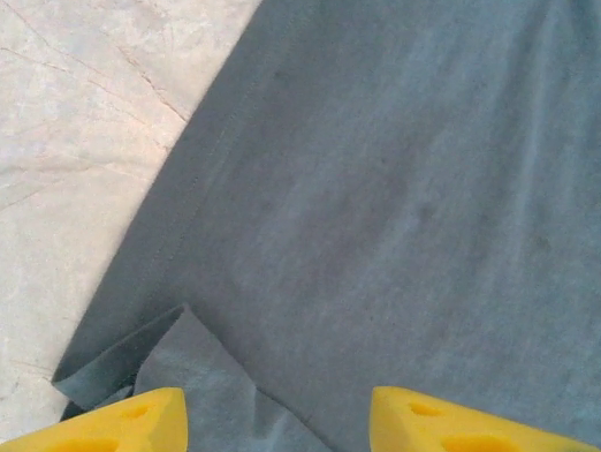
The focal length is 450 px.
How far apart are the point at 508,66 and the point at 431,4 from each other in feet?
0.173

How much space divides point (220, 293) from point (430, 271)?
0.103 metres

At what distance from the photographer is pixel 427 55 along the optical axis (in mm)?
227

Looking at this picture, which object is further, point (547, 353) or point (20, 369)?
point (547, 353)

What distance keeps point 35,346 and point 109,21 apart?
0.134 meters

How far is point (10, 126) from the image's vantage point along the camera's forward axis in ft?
0.553

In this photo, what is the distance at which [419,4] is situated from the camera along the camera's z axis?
226 mm

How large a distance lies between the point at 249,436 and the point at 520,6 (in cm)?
25.4

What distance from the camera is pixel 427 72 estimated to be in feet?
0.744

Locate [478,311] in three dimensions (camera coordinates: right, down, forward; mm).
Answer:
(90, 44, 233)

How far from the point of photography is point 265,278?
7.82 inches

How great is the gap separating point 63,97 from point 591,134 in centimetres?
26.7

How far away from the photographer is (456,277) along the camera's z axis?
22.9 centimetres

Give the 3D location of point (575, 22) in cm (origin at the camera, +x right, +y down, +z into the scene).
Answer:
(14.9, -11.0, 25.6)

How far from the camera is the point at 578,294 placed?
0.254 m

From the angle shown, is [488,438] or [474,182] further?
[474,182]

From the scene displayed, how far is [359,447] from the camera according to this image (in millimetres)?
211

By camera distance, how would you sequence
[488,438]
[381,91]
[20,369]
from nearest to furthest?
1. [488,438]
2. [20,369]
3. [381,91]

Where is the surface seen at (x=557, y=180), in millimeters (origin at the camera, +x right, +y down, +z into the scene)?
(138, -24, 250)

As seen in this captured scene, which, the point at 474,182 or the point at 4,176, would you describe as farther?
the point at 474,182

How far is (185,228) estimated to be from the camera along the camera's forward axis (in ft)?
0.618

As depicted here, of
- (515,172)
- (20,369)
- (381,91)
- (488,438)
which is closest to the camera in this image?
(488,438)

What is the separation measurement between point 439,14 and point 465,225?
0.105 meters
